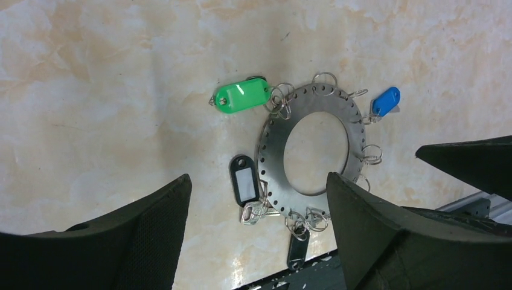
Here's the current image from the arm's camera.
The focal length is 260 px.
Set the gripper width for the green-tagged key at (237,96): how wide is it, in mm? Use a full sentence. The green-tagged key at (237,96) is roughly 21 mm across.
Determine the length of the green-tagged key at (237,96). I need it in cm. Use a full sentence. The estimate for the length of the green-tagged key at (237,96) is 5.2 cm.
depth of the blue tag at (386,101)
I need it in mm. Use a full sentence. The blue tag at (386,101) has a depth from the camera of 297 mm.
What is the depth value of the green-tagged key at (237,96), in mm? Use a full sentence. The z-distance from the camera to the green-tagged key at (237,96) is 208 mm.
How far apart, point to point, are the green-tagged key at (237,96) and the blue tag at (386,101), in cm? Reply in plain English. Straight-line distance, the green-tagged key at (237,96) to the blue tag at (386,101): 18.6 cm.
